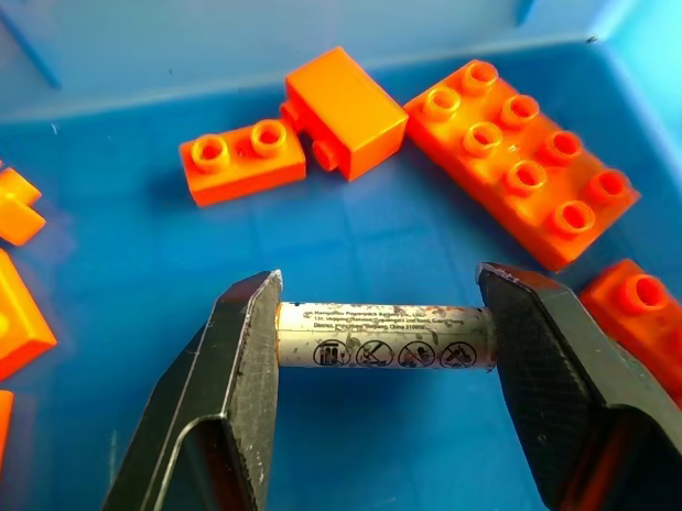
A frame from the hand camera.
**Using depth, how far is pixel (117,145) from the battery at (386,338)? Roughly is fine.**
9 centimetres

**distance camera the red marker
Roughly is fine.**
I can't tell, because I don't see any red marker.

